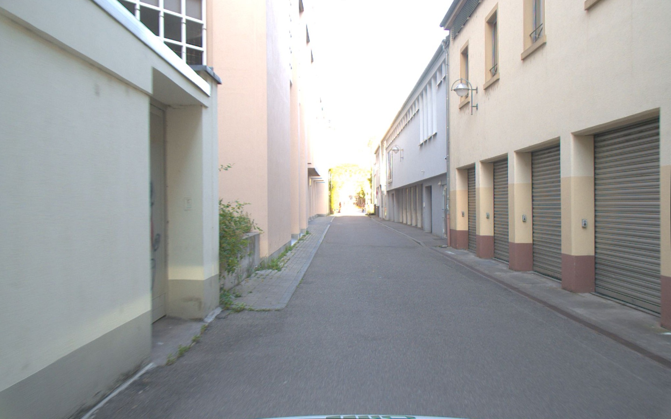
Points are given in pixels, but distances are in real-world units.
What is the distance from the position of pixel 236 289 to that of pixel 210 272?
6.22ft

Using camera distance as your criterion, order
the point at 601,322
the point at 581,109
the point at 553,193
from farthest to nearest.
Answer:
the point at 553,193, the point at 581,109, the point at 601,322

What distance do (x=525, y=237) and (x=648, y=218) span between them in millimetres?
5147

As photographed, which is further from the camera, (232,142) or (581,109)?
(232,142)

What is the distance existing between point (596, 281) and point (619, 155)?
2302 mm

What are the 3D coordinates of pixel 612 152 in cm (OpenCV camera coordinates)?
(487, -93, 1015)

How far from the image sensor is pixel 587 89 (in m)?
9.93

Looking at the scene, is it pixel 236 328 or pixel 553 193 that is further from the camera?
pixel 553 193

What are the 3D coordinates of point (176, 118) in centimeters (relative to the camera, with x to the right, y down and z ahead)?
(-213, -107, 728)

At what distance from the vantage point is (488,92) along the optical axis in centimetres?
1640

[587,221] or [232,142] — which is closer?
[587,221]

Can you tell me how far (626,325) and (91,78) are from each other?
7.15 m

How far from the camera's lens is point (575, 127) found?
412 inches

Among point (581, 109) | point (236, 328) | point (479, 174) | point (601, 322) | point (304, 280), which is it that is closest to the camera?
point (236, 328)

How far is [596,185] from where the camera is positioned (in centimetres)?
1052

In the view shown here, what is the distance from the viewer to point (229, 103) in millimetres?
12943

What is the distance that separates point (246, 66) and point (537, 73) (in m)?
6.55

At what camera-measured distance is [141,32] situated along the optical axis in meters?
4.89

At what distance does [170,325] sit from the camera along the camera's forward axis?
671 cm

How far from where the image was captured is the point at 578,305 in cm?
919

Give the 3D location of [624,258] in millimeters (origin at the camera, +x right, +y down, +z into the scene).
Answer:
(4800, 848, 9545)

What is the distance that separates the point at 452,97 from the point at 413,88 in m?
9.73

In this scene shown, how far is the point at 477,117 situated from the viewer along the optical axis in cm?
1773
